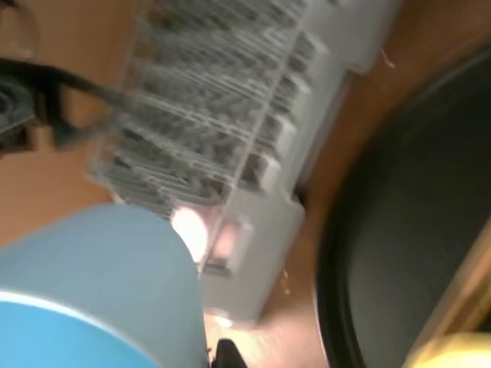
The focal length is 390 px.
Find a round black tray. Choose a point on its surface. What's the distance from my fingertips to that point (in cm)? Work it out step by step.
Where the fingertips would meet: pixel (204, 358), depth ≈ 9.5 cm
Round black tray: pixel (441, 160), depth ≈ 32.2 cm
Forward = object depth − fingertip depth = 32.2 − 9.5 = 22.7 cm
Right of the fingertips ≈ 19.7 cm
Down from the fingertips ≈ -8.1 cm
Total distance = √(forward² + right² + down²) = √(22.7² + 19.7² + (-8.1)²) = 31.1 cm
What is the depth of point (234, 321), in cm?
45.3
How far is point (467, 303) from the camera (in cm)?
28.1
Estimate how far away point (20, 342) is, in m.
0.11
